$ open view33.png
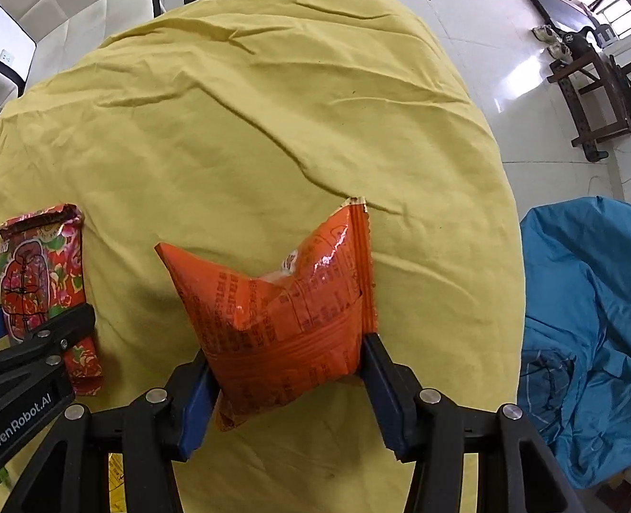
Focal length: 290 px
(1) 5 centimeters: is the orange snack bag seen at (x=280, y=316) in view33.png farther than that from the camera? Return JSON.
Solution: {"result": true}
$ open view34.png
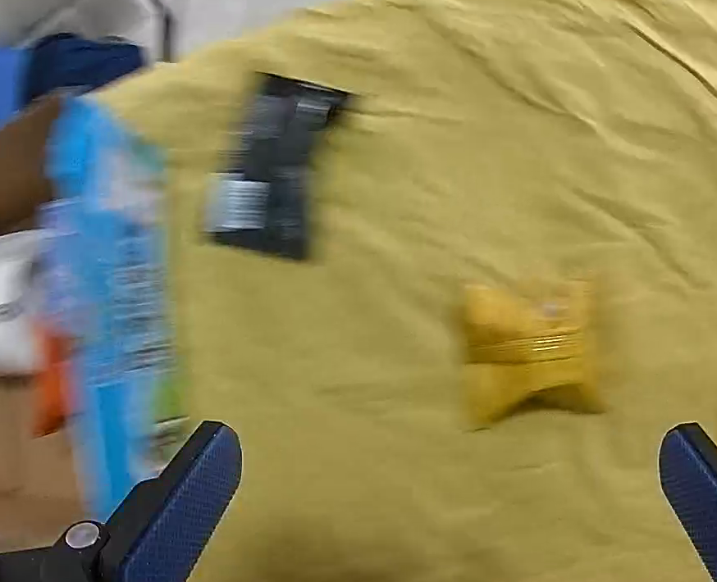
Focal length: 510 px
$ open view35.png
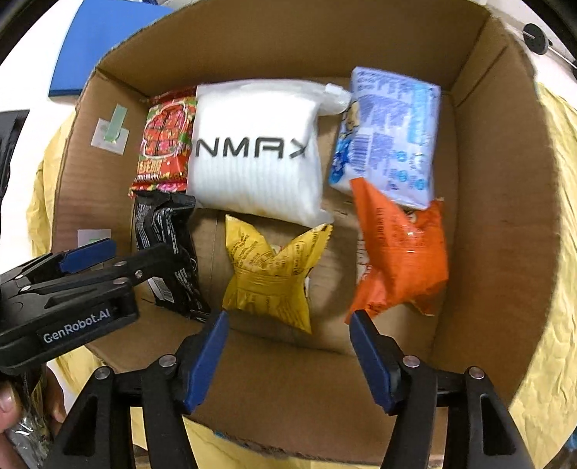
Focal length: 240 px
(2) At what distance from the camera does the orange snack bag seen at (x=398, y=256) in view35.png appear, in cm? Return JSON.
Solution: {"result_cm": 11.1}
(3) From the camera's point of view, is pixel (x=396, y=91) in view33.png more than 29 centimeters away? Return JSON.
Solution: {"result": false}
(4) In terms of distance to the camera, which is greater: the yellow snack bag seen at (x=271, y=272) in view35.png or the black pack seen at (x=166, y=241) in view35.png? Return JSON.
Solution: {"result": "black pack"}
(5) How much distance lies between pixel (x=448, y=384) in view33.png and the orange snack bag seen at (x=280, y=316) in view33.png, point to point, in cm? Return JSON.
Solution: {"result_cm": 11.0}
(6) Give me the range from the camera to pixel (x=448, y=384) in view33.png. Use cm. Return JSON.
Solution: {"result_cm": 13.6}
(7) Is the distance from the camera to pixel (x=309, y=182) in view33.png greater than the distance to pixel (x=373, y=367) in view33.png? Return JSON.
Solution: {"result": true}
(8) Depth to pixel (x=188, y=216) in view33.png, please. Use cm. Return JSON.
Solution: {"result_cm": 12.8}
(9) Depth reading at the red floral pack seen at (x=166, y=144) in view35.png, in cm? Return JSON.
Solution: {"result_cm": 18.0}
